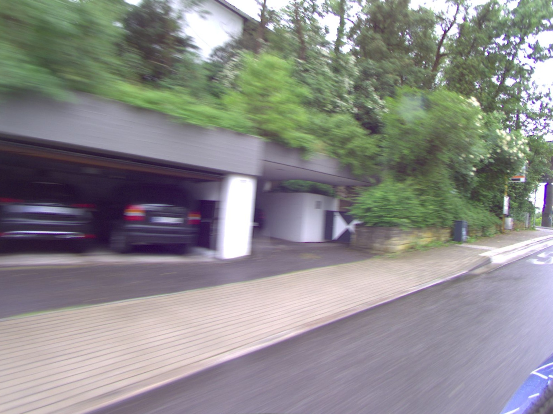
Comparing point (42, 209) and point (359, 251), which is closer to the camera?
point (42, 209)

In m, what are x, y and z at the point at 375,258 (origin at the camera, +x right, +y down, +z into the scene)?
(2.56, 1.28, 8.98)

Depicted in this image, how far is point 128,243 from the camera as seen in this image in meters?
7.49

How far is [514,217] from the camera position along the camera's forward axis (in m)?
17.2

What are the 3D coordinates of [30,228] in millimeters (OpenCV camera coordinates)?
(-4460, 383, 6100)

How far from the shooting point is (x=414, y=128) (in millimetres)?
10097

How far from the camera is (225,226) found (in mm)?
7766

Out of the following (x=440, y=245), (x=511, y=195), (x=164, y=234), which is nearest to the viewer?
(x=164, y=234)

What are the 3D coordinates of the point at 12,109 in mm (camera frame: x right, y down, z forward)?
(-3948, -1401, 5011)

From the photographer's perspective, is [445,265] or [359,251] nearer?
[445,265]

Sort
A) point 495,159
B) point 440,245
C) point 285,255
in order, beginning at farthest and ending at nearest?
point 495,159, point 440,245, point 285,255

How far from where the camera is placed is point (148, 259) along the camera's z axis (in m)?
6.89

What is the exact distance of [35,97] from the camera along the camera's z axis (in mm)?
5163

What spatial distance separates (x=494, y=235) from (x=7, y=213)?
1709 cm

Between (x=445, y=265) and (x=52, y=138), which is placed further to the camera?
(x=445, y=265)

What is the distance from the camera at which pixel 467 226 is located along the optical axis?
1335 centimetres

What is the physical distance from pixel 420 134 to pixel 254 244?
18.0ft

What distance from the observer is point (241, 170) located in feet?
25.0

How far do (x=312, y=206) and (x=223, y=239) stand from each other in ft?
16.6

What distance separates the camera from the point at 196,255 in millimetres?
8151

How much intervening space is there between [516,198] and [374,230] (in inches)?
585

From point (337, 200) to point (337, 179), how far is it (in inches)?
57.6

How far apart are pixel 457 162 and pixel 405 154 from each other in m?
3.51
